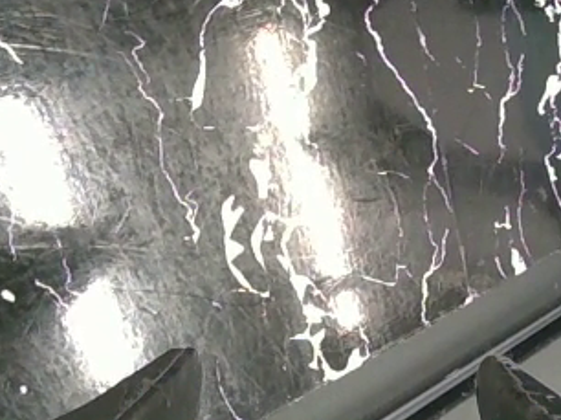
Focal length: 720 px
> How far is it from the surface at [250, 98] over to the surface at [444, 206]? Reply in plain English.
Estimated: 102 millimetres.
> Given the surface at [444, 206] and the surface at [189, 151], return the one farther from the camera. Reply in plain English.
The surface at [444, 206].
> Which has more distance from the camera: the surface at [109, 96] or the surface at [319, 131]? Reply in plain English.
The surface at [319, 131] is deeper.
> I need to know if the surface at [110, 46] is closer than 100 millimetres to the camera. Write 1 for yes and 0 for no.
0
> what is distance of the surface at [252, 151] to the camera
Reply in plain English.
It's 259 millimetres away.
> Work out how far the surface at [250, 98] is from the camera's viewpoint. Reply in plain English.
The surface at [250, 98] sits about 257 millimetres away.
